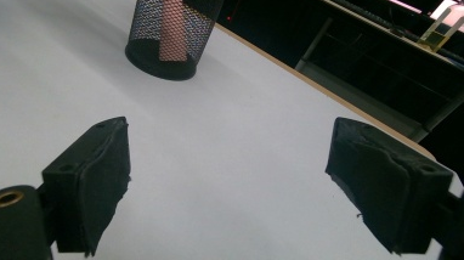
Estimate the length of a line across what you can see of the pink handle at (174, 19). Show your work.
True size: about 2.0 cm
Edge pixels: (162, 19), (184, 19)
Size in pixels = 184 - 162 = 22 px
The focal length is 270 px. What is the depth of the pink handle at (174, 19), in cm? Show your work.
Depth = focal length * true size / size in pixels = 270 * 2.0 / 22 = 24.5 cm
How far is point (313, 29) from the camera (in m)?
1.561
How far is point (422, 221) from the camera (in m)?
0.066
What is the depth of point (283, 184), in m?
0.216
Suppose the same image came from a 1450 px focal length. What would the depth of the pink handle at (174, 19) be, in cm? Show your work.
Depth = focal length * true size / size in pixels = 1450 * 2.0 / 22 = 131.8 cm
